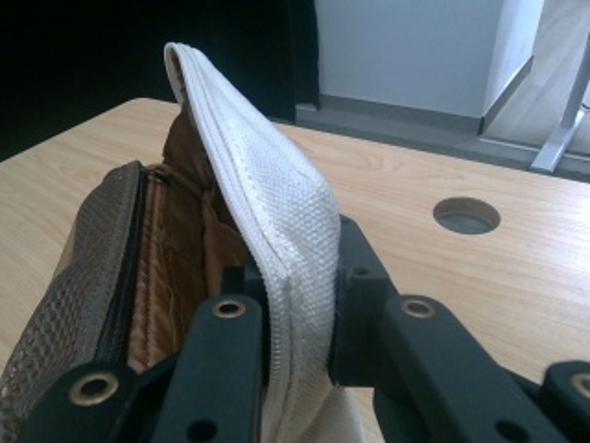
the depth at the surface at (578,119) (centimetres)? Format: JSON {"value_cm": 167.1}
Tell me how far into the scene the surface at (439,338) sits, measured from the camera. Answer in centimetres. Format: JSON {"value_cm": 6.5}
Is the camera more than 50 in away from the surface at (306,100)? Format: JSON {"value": true}
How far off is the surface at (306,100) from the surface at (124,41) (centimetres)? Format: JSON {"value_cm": 116.8}
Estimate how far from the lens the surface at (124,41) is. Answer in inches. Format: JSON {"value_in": 38.0}
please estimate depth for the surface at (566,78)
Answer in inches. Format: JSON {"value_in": 79.7}
